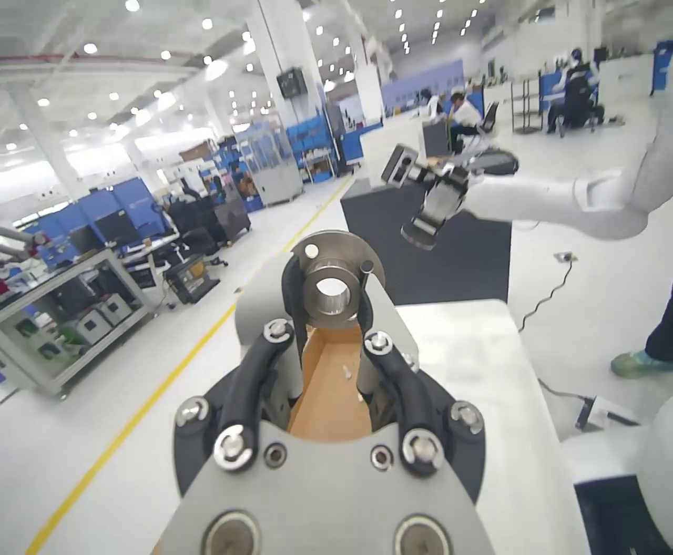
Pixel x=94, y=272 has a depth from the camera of 280 cm.
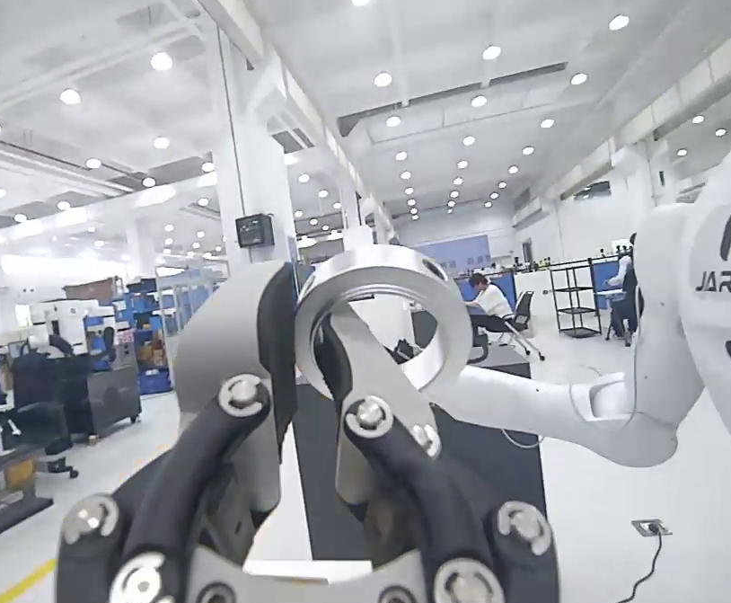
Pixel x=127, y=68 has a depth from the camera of 476 cm.
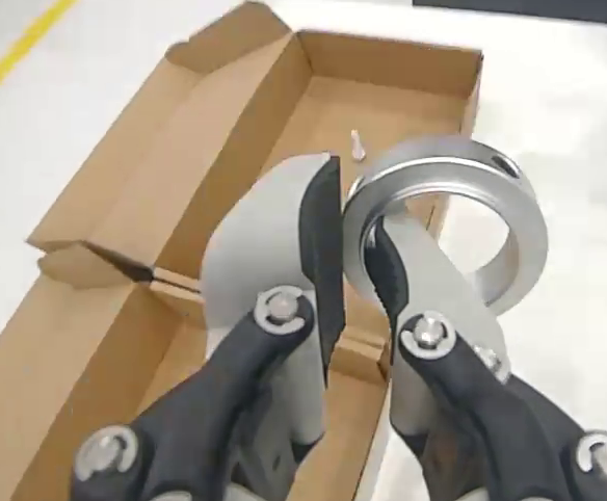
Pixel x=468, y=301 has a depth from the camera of 10 cm.
